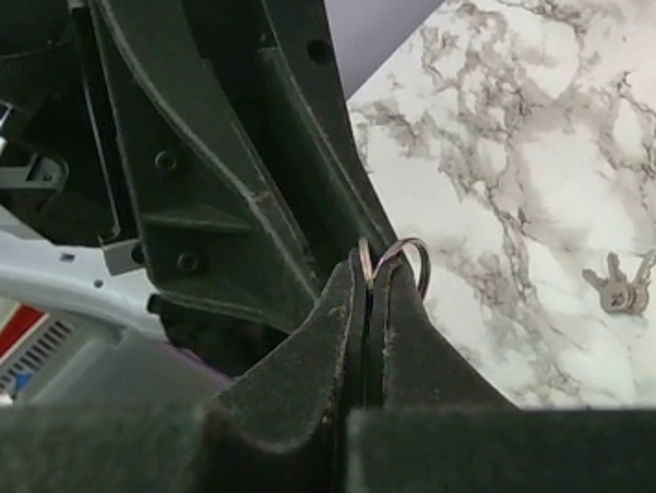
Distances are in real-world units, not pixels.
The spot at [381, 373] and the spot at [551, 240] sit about 399 mm from each other.
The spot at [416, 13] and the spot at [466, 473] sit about 727 mm from each other.
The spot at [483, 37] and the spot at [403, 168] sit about 135 mm from each other.
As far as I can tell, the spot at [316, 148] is 187 mm from the camera.
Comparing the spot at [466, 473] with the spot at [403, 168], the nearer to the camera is the spot at [466, 473].
